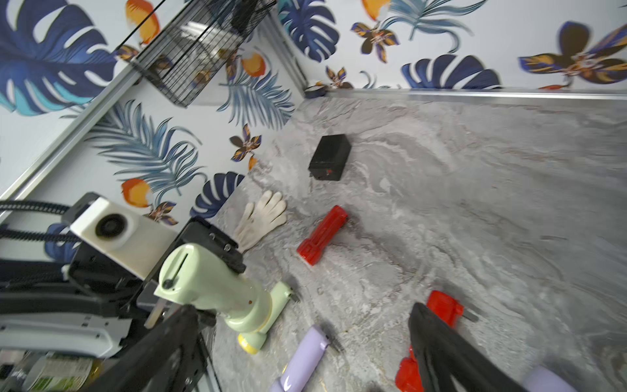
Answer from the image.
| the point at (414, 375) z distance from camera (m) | 0.255 |
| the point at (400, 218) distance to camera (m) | 0.399 |
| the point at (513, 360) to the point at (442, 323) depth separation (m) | 0.169 |
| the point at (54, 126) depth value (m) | 0.492 |
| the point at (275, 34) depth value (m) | 0.733 |
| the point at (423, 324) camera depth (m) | 0.085 |
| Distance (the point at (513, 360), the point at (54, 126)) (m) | 0.891 |
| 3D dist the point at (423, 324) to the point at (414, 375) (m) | 0.242 |
